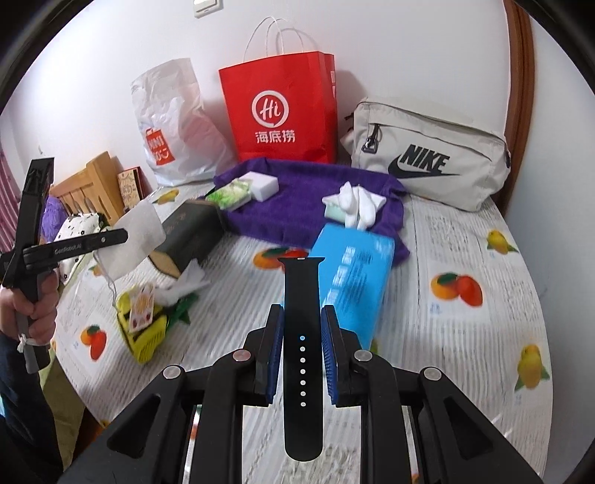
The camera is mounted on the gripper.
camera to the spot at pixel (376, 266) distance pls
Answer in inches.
~8.7 inches

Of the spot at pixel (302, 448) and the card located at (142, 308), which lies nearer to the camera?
the spot at pixel (302, 448)

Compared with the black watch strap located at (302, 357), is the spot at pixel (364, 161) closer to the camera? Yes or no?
no

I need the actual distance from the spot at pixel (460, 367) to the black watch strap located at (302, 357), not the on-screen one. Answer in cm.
~20.1 centimetres

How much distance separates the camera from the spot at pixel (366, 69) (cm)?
~39.3 centimetres

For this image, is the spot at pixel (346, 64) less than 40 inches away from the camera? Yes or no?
yes

